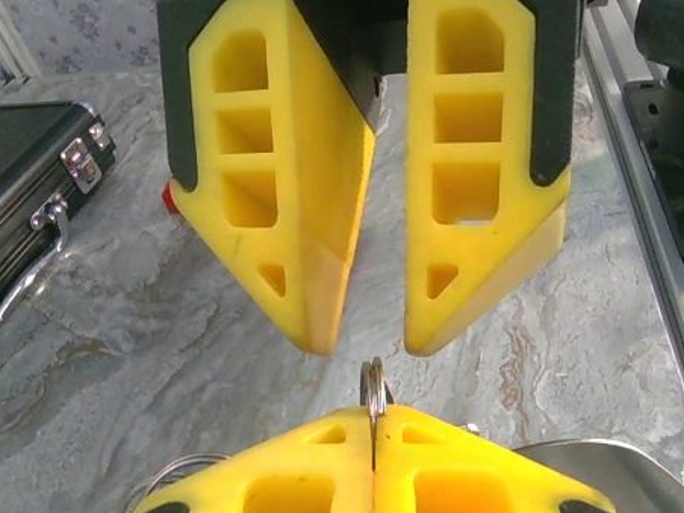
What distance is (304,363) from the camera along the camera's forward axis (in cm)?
35.1

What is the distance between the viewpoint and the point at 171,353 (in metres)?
0.376

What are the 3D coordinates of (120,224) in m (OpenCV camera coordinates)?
(-0.177, -0.026, 0.478)

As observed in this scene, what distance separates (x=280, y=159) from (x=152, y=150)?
1.595 ft

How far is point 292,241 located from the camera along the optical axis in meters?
0.102

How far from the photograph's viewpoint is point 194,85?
104 mm

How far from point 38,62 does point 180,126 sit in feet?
2.758

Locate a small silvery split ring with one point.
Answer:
(371,386)

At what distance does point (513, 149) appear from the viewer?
0.089 m

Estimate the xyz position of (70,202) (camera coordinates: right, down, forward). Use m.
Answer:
(-0.217, -0.044, 0.478)

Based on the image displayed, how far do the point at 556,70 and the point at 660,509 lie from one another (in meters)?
0.230

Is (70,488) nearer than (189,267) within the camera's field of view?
Yes

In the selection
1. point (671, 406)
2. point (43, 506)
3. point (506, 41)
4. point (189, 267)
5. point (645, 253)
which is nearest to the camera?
point (506, 41)

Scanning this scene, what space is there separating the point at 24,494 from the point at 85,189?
24.6 centimetres

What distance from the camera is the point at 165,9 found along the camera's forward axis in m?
0.104

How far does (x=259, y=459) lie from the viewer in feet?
0.249

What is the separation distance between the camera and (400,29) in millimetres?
138

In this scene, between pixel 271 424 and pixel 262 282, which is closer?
pixel 262 282
